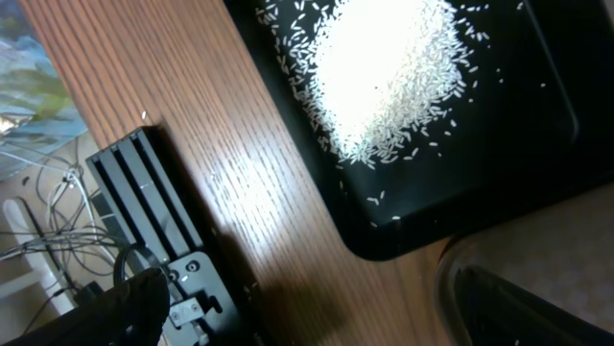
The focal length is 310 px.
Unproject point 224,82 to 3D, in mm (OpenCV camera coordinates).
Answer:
(-66, -71, 241)

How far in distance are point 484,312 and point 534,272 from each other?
19.5 centimetres

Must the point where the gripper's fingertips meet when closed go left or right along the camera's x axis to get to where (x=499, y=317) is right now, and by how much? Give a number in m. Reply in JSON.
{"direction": "right", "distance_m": 0.048}

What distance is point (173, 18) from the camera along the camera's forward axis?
9.42 inches

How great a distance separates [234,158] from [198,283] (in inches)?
3.95

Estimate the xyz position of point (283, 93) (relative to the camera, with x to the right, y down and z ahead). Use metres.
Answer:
(-0.019, -0.058, 0.228)

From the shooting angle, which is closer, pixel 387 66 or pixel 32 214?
pixel 387 66

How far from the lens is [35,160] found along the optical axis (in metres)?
1.298

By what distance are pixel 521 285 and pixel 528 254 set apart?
26 mm

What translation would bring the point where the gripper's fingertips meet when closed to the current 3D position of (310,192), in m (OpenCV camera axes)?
(0.001, -0.019, 0.150)

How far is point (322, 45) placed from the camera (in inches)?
8.82

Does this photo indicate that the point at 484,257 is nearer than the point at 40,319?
Yes

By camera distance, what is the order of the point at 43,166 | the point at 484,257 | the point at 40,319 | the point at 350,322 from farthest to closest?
the point at 40,319, the point at 43,166, the point at 350,322, the point at 484,257

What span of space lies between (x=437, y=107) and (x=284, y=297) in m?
0.194

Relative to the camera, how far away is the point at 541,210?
0.222m

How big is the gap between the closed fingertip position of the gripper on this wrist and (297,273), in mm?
171

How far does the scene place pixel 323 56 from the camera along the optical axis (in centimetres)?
22.5

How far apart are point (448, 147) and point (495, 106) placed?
0.041 metres

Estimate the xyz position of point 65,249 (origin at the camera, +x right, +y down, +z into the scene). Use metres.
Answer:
(-1.073, 0.332, 1.355)

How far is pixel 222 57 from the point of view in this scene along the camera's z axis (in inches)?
9.37

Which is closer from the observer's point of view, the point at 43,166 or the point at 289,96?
the point at 289,96

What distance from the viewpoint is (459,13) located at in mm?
209

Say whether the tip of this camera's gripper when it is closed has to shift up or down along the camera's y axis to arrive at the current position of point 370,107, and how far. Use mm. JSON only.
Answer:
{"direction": "up", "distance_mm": 82}

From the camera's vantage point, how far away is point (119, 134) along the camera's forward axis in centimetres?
26.0

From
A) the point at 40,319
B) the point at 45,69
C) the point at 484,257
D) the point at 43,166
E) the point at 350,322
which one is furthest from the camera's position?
the point at 40,319

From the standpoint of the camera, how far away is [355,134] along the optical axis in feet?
0.755

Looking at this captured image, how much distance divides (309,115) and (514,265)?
19.0 centimetres
